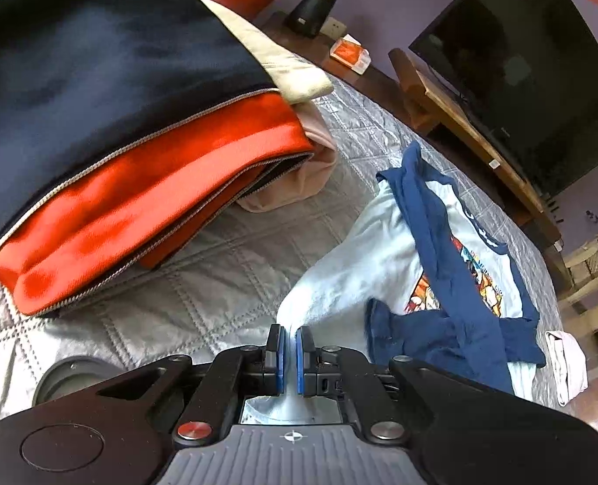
Of the spot at (436,374) and the quilted bed at (215,263), which is a longer way from the camera?
a. the spot at (436,374) b. the quilted bed at (215,263)
b. the quilted bed at (215,263)
Q: distance between the pale blue shirt at (364,250) and the quilted bed at (215,263)?
a. 2.6in b. 5.3in c. 21.0in d. 10.5in
b. 5.3in
distance the spot at (444,400) and the spot at (247,384)
a. 2.5in b. 1.5in
a. 2.5in
What distance is the pale blue shirt at (364,250) from the camera at?
a. 18.4in b. 33.7in c. 61.6in d. 10.1in
d. 10.1in
